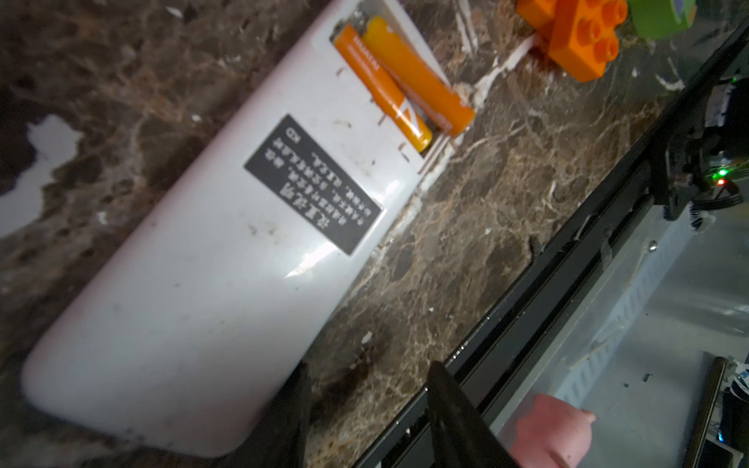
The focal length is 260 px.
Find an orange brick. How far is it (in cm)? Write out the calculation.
Location: (583, 46)
Opposite edges: (553, 30), (618, 44)
Apparent size = √((618 - 553)² + (44 - 30)²) = 66 px
Physical size ≈ 3.2 cm
Depth = focal length × physical size / apparent size = 260 × 3.2 / 66 = 12.6 cm
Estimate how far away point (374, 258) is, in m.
0.10
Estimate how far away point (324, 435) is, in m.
0.10
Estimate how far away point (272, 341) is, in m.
0.07
